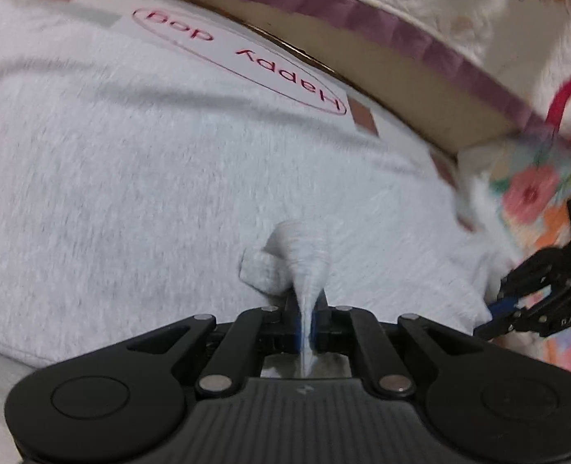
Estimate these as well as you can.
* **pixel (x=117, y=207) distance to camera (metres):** 0.13
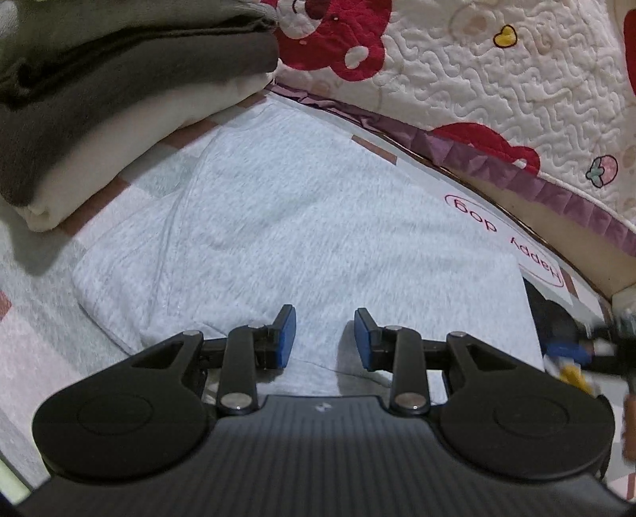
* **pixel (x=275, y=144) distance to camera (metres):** 0.24
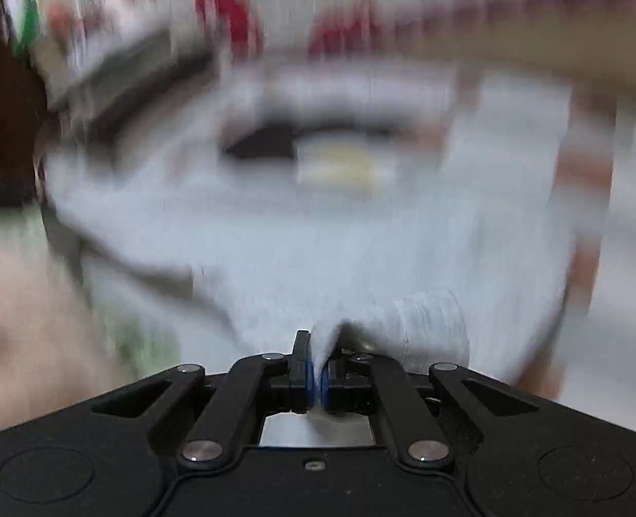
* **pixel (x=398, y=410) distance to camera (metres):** 0.07
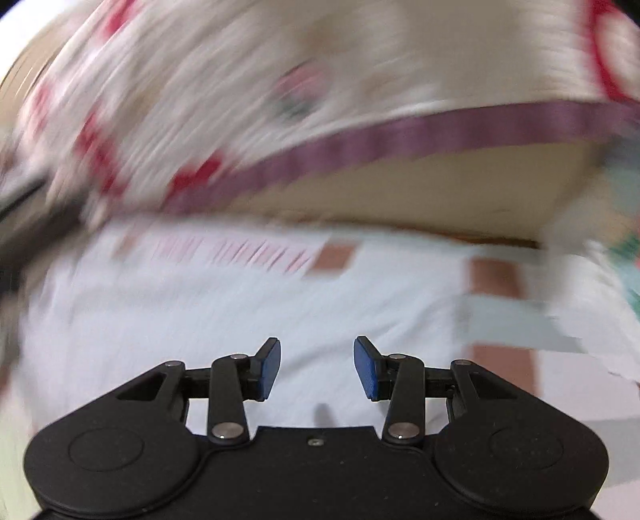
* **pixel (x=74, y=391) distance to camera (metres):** 0.22
